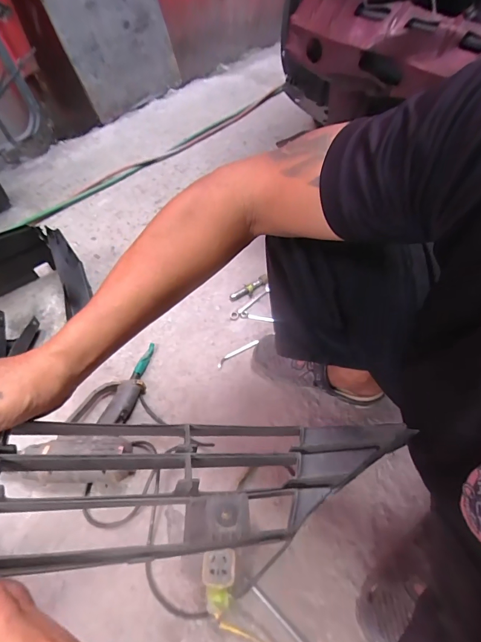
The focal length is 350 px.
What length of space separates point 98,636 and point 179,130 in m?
1.34

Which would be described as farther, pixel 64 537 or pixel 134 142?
pixel 134 142

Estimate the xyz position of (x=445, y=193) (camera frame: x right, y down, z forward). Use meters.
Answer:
(0.125, -0.078, 0.212)

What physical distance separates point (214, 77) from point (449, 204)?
57.43 inches

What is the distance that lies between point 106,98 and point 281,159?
4.173ft

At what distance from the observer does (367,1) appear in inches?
20.63

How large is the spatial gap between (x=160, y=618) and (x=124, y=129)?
1333 mm

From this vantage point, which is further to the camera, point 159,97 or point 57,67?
point 159,97

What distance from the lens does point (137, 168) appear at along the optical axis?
1114mm

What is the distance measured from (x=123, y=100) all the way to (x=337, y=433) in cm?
141.9

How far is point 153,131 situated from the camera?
1.23 meters

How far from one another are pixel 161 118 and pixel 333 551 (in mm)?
1396

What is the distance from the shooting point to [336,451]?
1.213 feet

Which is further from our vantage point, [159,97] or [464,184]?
[159,97]

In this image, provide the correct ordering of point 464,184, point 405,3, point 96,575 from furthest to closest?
point 96,575, point 405,3, point 464,184

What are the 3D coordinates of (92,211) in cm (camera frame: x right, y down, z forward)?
(-43.2, -31.9, 101.1)

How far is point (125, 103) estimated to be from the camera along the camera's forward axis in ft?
4.28

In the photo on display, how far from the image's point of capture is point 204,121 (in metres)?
1.27

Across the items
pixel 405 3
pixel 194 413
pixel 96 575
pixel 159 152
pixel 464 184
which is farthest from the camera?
pixel 159 152

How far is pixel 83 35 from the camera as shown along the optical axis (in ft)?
3.65

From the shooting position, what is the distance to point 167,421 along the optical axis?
2.309 feet

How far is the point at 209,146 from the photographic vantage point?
1.16 metres

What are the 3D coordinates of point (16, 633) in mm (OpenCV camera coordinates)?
(-133, 186, 206)
